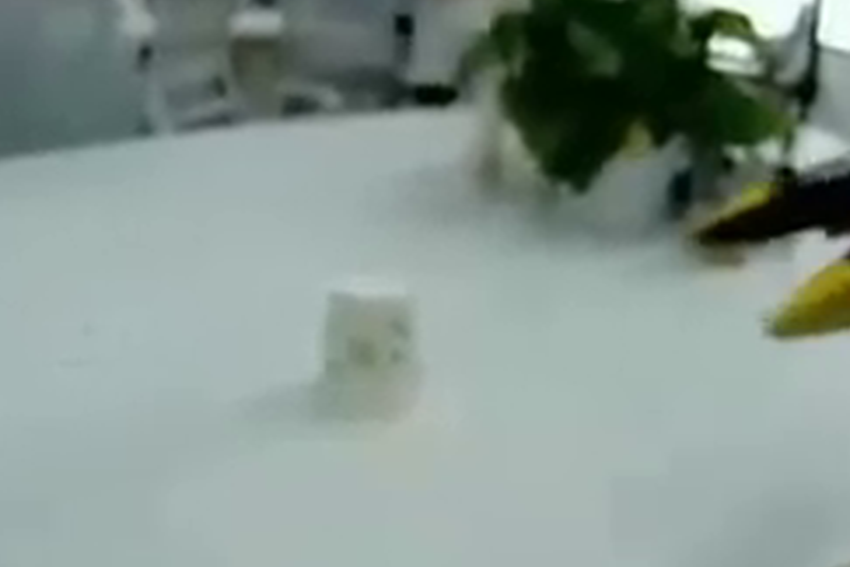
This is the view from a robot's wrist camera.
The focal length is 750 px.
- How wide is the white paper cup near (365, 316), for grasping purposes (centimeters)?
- 5.6 cm
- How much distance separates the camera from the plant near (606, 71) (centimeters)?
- 72.0 cm
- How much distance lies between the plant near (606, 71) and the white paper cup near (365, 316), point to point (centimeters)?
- 41.4 cm
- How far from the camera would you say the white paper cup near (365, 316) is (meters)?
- 0.450 m
